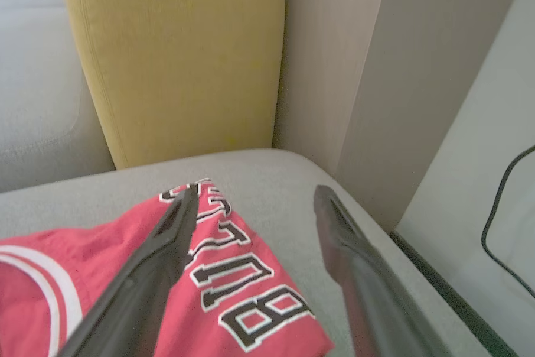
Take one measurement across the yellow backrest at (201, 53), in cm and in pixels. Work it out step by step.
Physical size ≈ 29.6 cm
Edges: (78, 53), (282, 53)
Apparent size = 282 - 78 = 204 px
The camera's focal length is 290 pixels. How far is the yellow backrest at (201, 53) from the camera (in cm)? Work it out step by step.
Depth = focal length · physical size / apparent size = 290 · 29.6 / 204 = 42.1 cm
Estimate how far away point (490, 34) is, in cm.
39.8
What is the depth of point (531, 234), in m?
0.390
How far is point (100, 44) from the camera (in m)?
0.371
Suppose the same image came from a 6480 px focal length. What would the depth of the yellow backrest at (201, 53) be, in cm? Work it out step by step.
Depth = focal length · physical size / apparent size = 6480 · 29.6 / 204 = 940.2 cm
